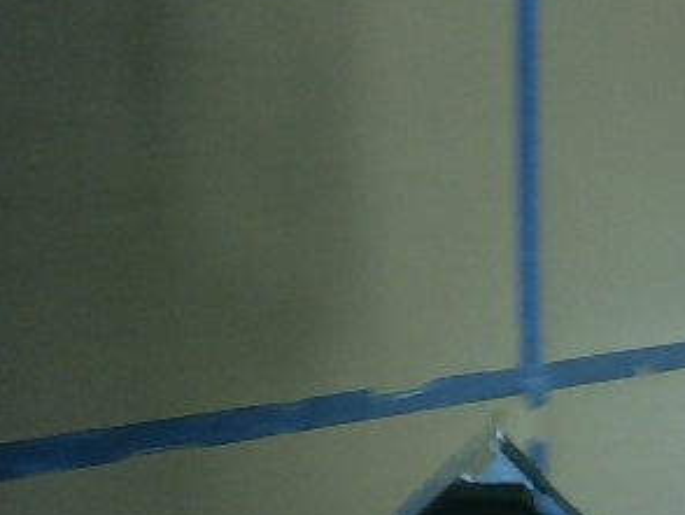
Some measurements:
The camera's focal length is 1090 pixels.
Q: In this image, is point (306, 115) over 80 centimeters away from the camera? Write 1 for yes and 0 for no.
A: 0
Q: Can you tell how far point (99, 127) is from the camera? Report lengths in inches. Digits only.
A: 12.2
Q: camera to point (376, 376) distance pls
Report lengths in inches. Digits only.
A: 14.6
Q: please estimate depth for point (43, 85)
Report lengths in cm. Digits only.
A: 30.0
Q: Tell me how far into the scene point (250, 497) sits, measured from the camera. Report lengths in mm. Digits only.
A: 346
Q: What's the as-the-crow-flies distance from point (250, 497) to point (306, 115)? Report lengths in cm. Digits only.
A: 12.2
